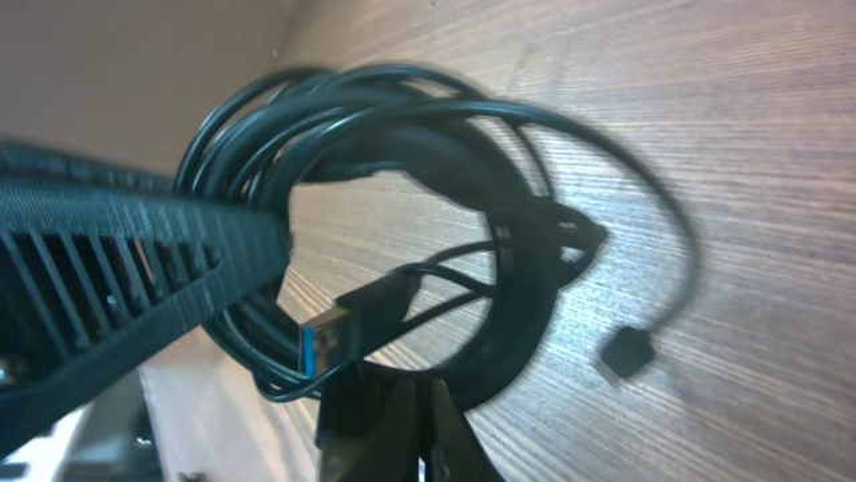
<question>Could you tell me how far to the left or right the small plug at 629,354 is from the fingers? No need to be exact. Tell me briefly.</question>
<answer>Roughly 9 cm to the right.</answer>
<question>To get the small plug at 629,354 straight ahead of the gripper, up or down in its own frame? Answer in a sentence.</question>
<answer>You'd move down.</answer>
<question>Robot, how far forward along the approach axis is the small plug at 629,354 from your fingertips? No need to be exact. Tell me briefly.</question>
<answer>Roughly 8 cm.</answer>
